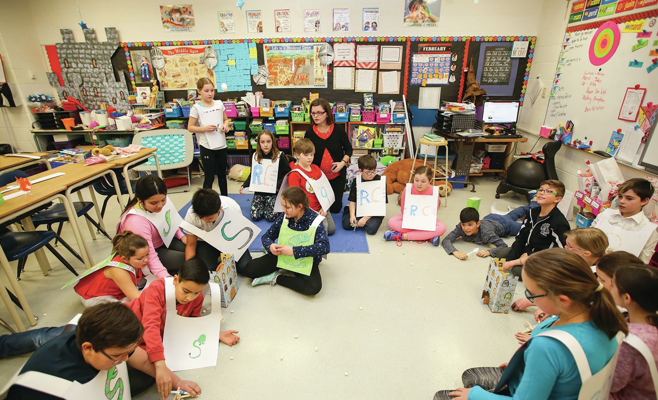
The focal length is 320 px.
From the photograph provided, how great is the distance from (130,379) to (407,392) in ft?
4.71

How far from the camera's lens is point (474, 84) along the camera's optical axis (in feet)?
15.6

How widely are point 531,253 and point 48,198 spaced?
11.9ft

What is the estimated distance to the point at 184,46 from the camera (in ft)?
16.2

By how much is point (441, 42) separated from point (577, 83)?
6.09ft

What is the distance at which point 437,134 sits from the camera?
4869 millimetres

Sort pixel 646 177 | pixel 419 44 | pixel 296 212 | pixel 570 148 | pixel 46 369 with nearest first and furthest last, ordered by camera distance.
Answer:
pixel 46 369 < pixel 296 212 < pixel 646 177 < pixel 570 148 < pixel 419 44

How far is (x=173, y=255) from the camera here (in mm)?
2491

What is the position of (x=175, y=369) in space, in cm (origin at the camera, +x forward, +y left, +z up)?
(179, 87, -96)

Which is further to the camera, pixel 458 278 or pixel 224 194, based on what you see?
pixel 224 194

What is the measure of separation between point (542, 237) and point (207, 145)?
3368mm

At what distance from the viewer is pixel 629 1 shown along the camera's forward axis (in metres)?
3.10

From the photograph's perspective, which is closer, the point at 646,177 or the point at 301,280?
the point at 301,280

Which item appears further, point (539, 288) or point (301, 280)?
point (301, 280)

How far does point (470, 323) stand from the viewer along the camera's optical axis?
213 centimetres

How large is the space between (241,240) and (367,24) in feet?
12.6

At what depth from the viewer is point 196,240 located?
8.08 ft

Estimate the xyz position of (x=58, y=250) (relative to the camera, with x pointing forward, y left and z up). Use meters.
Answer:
(3.12, 2.68, -0.50)

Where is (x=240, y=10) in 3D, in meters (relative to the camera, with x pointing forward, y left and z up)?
(4.73, 1.34, 2.87)

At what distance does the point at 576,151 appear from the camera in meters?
3.86

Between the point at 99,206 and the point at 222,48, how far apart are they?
116 inches

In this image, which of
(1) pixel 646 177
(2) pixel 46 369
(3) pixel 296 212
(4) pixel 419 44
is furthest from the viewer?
(4) pixel 419 44

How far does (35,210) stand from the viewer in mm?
2349
